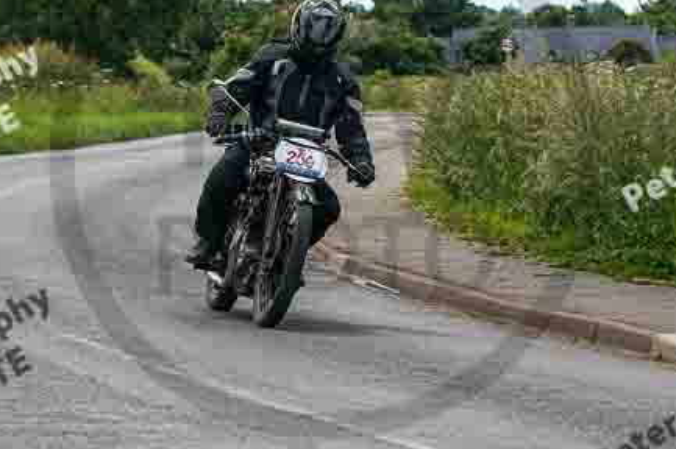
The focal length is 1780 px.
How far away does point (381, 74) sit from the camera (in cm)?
6796

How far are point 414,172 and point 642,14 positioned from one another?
13.1ft

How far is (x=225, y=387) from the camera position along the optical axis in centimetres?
972

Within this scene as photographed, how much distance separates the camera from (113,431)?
8.44 metres

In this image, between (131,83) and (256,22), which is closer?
(131,83)

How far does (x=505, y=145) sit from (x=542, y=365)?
881 cm

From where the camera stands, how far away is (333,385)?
32.6 feet

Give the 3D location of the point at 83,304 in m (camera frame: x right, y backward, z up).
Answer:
(-1.96, -13.66, -0.62)

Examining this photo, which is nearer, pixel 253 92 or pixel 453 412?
pixel 453 412

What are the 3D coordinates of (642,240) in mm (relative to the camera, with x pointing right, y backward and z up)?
(2649, -15491, -142)

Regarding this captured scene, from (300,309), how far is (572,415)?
4866 millimetres

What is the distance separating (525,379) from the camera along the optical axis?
34.1 ft

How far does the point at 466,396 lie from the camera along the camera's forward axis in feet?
32.0

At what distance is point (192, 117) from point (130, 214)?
104ft

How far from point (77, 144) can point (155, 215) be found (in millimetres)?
20050

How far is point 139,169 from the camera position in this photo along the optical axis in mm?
32334

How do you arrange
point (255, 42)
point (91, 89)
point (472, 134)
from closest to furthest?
1. point (472, 134)
2. point (91, 89)
3. point (255, 42)

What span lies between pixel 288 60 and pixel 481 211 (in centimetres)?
757

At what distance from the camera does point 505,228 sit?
18.2 metres

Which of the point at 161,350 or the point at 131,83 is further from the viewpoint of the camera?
the point at 131,83

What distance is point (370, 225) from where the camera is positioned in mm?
20379

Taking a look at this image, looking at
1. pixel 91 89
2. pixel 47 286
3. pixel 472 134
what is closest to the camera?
pixel 47 286

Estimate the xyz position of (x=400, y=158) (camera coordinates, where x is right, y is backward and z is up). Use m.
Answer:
(1.24, -35.20, 1.32)
